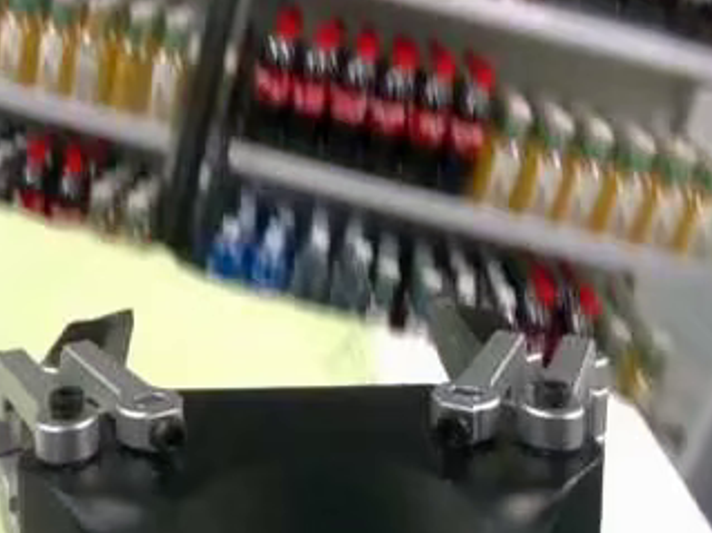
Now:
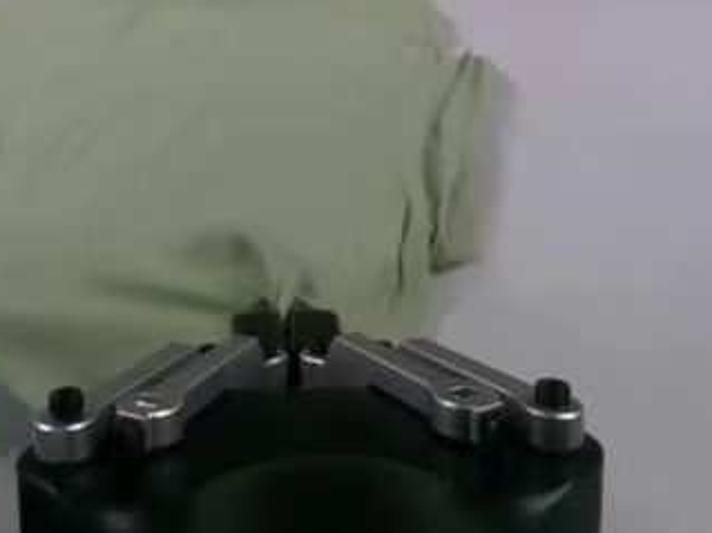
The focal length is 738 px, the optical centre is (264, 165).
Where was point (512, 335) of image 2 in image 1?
out of view
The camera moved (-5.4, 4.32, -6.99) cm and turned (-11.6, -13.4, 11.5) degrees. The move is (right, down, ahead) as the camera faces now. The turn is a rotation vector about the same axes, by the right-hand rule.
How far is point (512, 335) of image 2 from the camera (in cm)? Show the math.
In image 1: out of view, so can't triangulate
Estimated depth: about 34.6 cm
